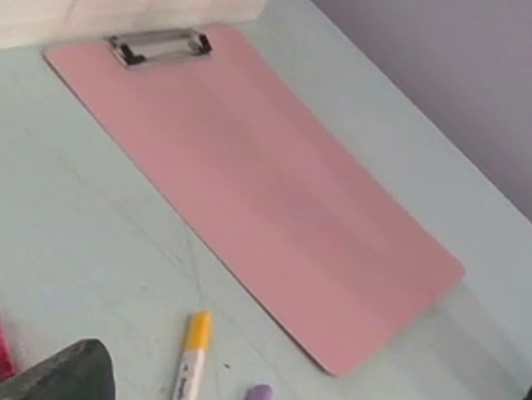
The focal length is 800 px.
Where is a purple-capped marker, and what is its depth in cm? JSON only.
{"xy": [259, 399], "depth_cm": 46.2}
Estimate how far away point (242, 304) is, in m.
0.516
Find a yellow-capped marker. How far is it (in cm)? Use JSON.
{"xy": [198, 330], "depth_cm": 46.7}
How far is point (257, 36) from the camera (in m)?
0.755
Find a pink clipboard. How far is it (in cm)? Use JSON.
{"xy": [302, 224], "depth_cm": 60.4}
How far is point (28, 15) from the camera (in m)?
0.530
